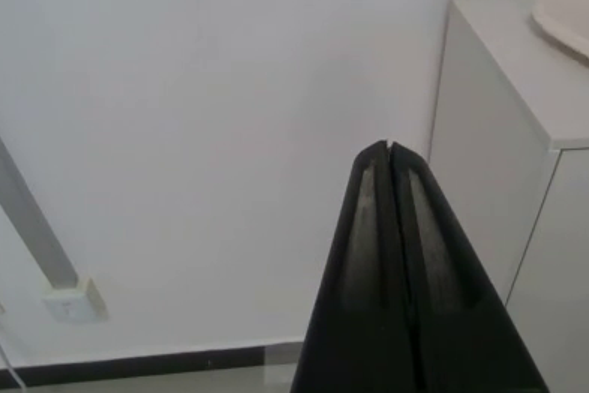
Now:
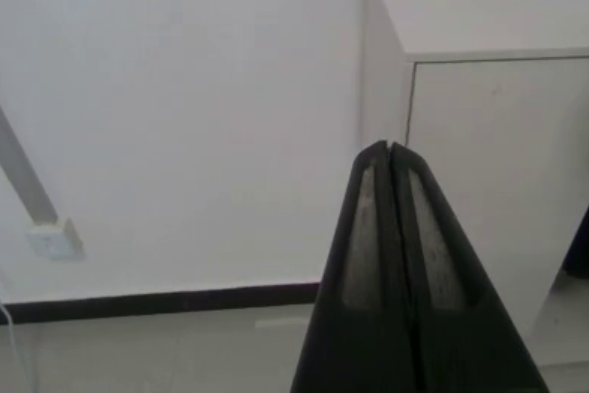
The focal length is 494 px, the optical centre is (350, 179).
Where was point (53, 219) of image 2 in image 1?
[73, 283]
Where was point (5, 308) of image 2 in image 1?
[15, 372]
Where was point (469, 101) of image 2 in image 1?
out of view
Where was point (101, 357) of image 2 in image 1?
out of view
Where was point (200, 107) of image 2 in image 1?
[243, 162]
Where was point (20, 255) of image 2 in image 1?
[35, 319]
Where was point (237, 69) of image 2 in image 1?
[288, 120]
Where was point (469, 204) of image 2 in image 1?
out of view
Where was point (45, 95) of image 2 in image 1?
[68, 153]
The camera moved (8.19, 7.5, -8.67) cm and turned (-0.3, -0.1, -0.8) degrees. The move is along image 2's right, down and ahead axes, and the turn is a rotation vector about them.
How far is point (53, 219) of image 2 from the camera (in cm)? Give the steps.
Match in image 1: (73, 283)
Lens distortion: small
Corrected for the turn = (73, 283) rotated by (0.3, 0.1, 0.8) degrees = (73, 276)
Parallax in y = 276 - 219 = 57 px
Pixels from centre = 276 - 179 = 97 px
Depth = (focal length * move down - pixels from centre * move ahead) / parallax = (494 * 7.5 - 97 * (-8.67)) / 57 = (3705 - (-840.99)) / 57 = 4545.99 / 57 = 79.8 cm
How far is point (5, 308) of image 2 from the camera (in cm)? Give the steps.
Match in image 1: (15, 372)
Lens distortion: small
Corrected for the turn = (15, 372) rotated by (0.3, 0.1, 0.8) degrees = (14, 364)
Parallax in y = 364 - 308 = 56 px
Pixels from centre = 364 - 179 = 185 px
Depth = (focal length * move down - pixels from centre * move ahead) / parallax = (494 * 7.5 - 185 * (-8.67)) / 56 = (3705 - (-1603.95)) / 56 = 5308.95 / 56 = 94.8 cm
